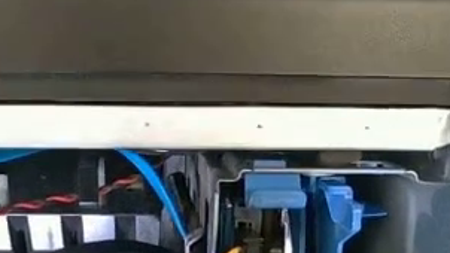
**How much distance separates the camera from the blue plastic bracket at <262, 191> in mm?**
165

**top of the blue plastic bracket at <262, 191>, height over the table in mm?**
167

